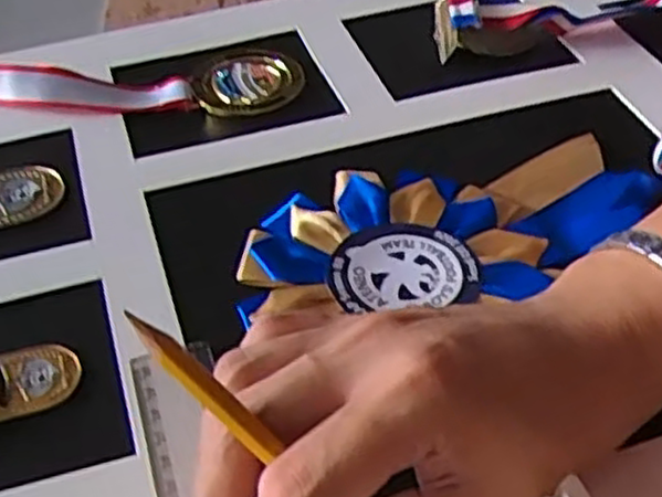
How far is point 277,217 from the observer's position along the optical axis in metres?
0.36

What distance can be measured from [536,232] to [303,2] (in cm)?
24.0

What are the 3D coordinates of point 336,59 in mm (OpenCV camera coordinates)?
(4, -123, 549)

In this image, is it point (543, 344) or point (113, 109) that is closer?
point (543, 344)

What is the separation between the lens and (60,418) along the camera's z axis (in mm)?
293

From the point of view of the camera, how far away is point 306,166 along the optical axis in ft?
1.30

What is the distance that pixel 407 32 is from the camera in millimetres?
506

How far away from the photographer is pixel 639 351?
0.810ft

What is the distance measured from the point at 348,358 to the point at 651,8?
1.099 feet

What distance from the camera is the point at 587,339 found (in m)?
0.24

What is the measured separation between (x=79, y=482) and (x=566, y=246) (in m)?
0.21

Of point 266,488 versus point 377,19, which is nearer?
point 266,488

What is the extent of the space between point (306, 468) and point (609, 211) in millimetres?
204

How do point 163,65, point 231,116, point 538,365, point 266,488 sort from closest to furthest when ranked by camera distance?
point 266,488
point 538,365
point 231,116
point 163,65

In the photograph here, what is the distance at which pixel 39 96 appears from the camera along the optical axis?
426 mm

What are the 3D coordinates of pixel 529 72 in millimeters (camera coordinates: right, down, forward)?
(103, -91, 438)

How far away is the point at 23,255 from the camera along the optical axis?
35.1cm

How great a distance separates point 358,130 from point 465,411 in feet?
0.70

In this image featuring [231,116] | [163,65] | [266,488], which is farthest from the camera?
[163,65]

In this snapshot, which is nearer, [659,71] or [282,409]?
[282,409]

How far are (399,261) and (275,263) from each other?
1.97 inches

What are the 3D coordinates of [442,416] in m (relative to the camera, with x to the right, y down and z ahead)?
(0.029, 0.043, 0.213)

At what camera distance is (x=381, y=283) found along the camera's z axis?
330 mm
